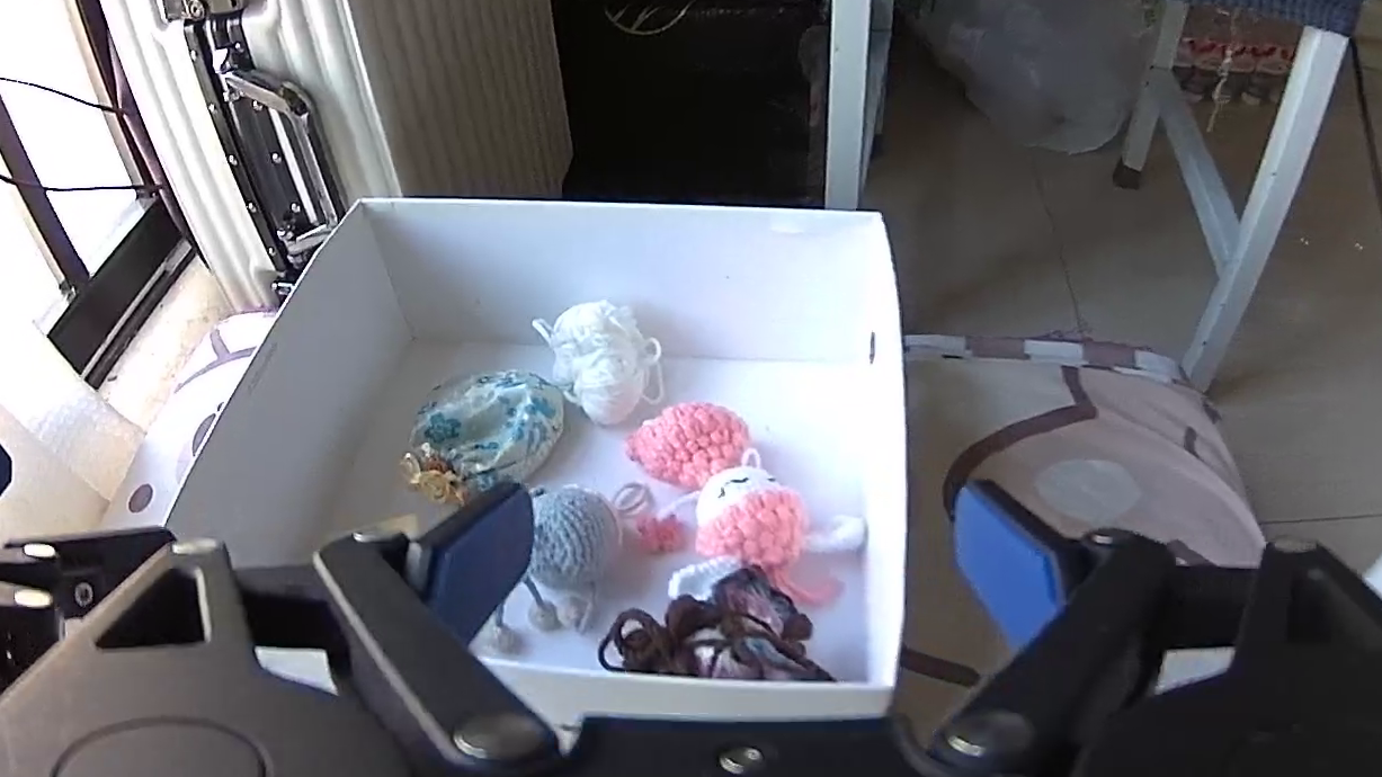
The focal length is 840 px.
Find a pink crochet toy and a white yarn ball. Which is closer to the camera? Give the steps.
Pink crochet toy: pixel (691, 440), depth: about 41.6 cm
White yarn ball: pixel (606, 362), depth: about 45.8 cm
Comparison: 41.6 < 45.8
Closer: pink crochet toy
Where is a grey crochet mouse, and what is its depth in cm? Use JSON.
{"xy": [572, 536], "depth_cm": 36.7}
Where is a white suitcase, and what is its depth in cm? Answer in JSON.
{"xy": [330, 1], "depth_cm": 42.0}
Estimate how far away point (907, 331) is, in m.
0.790
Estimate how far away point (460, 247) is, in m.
0.472
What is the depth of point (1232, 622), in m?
0.076
